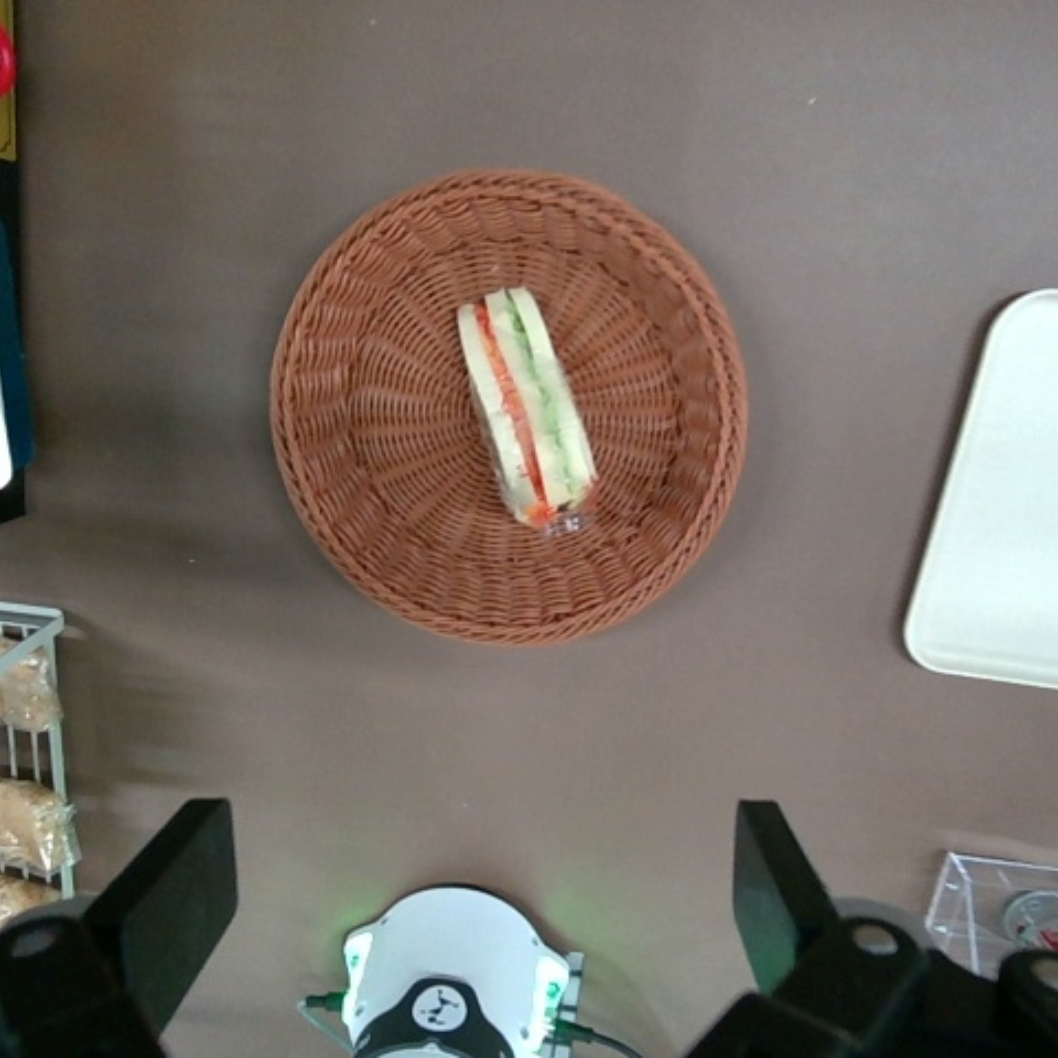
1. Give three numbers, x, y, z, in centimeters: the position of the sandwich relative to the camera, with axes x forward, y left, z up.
(47.5, 1.0, 5.8)
